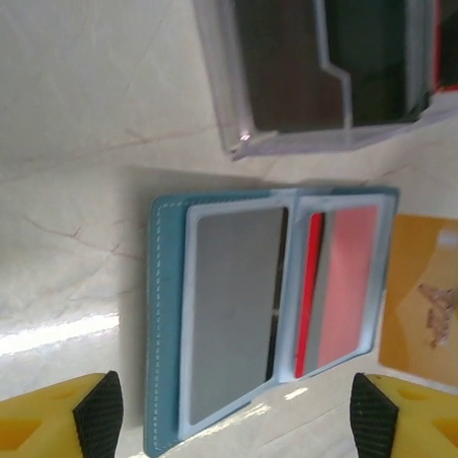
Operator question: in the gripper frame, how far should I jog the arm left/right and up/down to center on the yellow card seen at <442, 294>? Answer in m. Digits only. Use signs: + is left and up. (-0.104, -0.036)
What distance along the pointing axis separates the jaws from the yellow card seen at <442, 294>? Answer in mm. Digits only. 98
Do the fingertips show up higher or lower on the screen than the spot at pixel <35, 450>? higher
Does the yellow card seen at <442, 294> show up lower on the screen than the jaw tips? no
